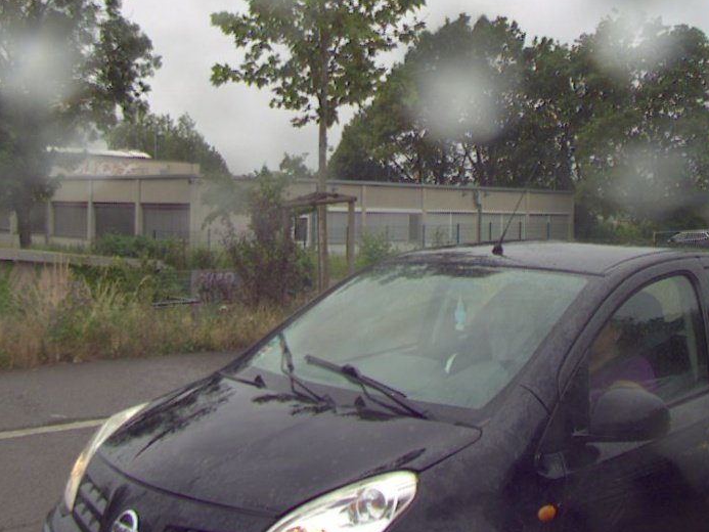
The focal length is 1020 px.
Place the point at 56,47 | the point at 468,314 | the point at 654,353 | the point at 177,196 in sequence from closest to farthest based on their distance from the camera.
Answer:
the point at 468,314 < the point at 654,353 < the point at 56,47 < the point at 177,196

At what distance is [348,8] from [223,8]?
67.1 inches

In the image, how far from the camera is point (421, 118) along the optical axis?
3094 inches

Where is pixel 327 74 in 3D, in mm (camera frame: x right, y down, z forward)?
(-367, -2413, 13143)

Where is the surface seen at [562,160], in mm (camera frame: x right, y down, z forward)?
(14292, -7119, 71108)

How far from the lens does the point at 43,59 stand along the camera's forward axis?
34.3 meters

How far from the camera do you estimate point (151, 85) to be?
38.0 metres

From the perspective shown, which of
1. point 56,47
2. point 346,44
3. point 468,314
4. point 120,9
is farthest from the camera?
point 120,9

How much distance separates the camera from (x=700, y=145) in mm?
61639

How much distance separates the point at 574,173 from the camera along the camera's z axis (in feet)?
245

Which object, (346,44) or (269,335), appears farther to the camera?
(346,44)

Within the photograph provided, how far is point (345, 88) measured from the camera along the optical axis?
1196 cm

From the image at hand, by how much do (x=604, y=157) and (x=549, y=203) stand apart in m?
4.35

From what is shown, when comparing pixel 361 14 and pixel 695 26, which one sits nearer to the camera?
pixel 361 14

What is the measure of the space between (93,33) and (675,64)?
1541 inches

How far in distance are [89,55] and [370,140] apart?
44.6 m

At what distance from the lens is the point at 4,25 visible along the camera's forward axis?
33.5 m

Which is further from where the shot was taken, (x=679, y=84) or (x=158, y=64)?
(x=679, y=84)

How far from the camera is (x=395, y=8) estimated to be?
42.5 ft

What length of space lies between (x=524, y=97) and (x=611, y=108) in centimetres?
934

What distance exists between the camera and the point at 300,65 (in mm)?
12322

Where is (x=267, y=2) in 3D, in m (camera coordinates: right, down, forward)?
(-1.05, -3.02, 11.92)

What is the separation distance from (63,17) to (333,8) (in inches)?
1017
